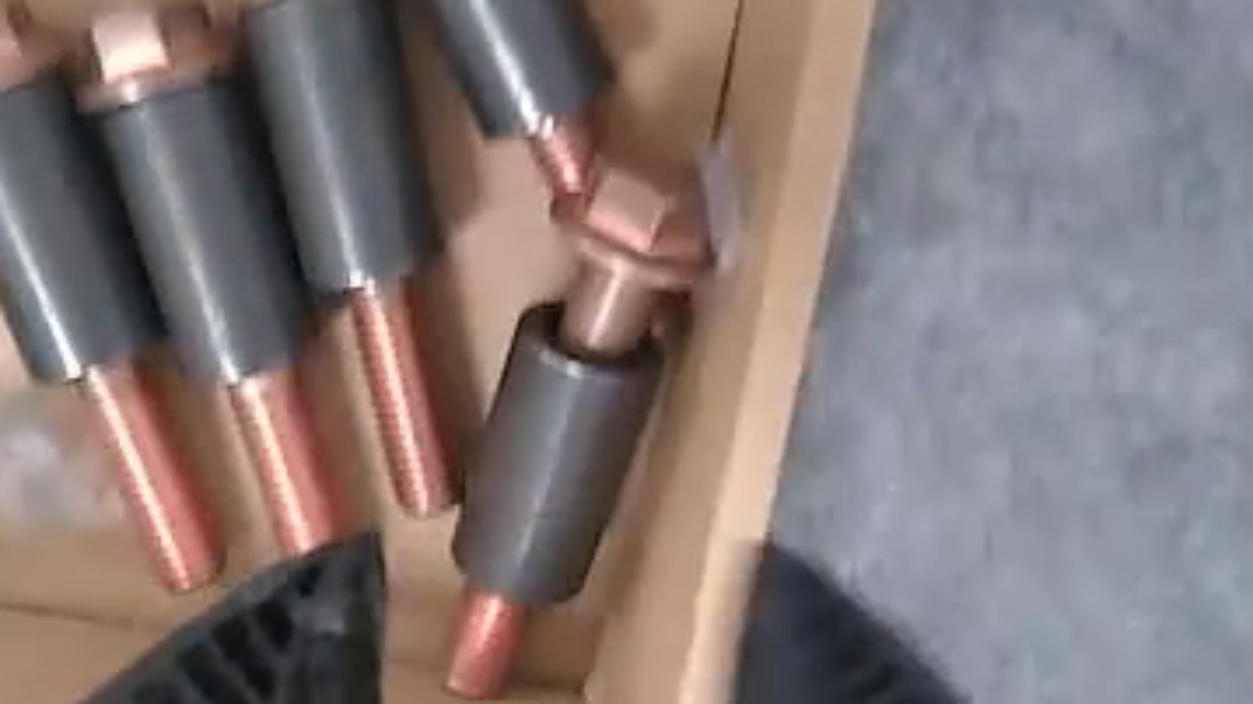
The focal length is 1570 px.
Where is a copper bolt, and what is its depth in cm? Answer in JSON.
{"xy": [127, 404], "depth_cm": 19.7}
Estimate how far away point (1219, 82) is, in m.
0.202
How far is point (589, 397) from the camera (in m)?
0.185
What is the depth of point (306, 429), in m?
0.199
